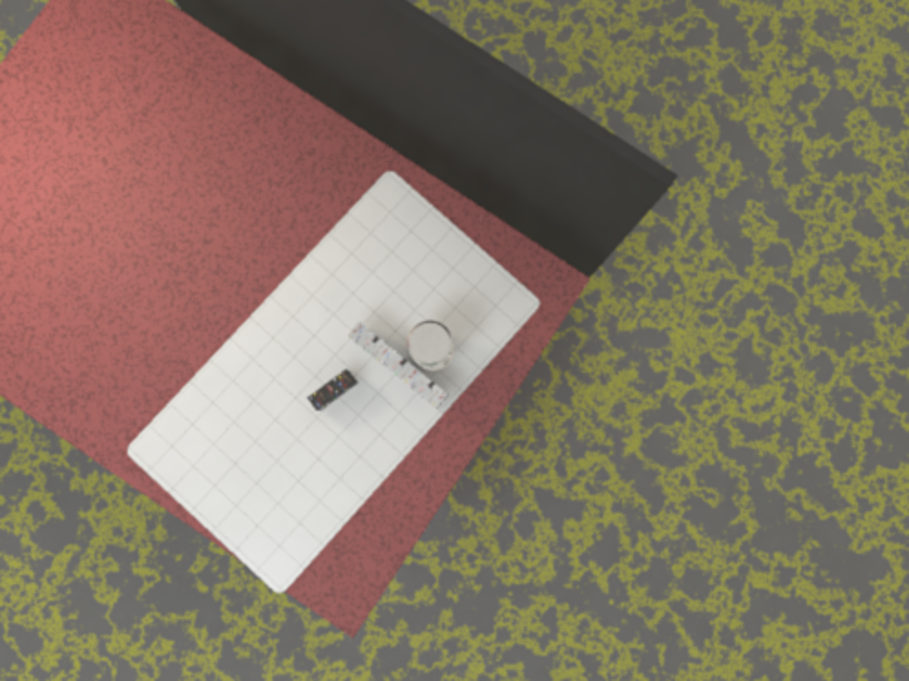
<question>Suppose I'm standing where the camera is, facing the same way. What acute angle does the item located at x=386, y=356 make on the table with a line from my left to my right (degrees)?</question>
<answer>39</answer>
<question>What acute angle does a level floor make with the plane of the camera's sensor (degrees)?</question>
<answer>7</answer>
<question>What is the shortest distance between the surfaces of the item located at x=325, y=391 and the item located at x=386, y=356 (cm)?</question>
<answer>4.6</answer>
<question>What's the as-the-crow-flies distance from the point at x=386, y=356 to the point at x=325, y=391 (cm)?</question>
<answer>12.3</answer>
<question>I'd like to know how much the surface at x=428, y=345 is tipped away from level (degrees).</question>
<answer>0</answer>
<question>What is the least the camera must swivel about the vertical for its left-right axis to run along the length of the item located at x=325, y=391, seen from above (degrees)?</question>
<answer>37</answer>
